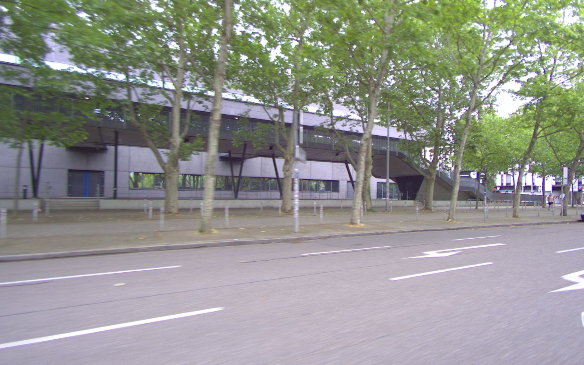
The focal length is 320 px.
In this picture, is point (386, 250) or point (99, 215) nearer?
point (386, 250)

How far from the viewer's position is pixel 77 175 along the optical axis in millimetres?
30893

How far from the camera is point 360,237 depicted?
36.7 ft

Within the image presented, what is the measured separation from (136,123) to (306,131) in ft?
50.4

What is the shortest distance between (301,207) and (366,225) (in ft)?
39.9

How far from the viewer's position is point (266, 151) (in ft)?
113

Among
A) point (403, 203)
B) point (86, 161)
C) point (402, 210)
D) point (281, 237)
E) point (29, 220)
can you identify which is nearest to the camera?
point (281, 237)

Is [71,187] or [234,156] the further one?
[234,156]

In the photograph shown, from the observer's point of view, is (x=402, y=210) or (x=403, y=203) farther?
(x=403, y=203)

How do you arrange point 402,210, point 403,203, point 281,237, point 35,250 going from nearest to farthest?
point 35,250, point 281,237, point 402,210, point 403,203

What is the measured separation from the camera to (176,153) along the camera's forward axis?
17.4 metres

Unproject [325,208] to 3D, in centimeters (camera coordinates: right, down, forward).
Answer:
(260, 197, 2460)

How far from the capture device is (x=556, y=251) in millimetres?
8128

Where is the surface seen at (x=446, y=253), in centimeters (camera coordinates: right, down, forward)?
(381, 168, 776)

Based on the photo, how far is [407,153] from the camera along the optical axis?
3094 cm

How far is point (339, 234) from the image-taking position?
484 inches

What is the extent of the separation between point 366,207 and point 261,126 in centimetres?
1003

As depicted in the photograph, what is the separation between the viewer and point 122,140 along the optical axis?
2775 cm

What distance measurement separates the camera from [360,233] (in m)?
12.8

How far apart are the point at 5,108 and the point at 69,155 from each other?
663 inches

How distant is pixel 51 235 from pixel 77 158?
25.1 m

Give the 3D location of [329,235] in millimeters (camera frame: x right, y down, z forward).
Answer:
(1394, 1922, 11798)

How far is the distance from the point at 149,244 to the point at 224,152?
27.7m
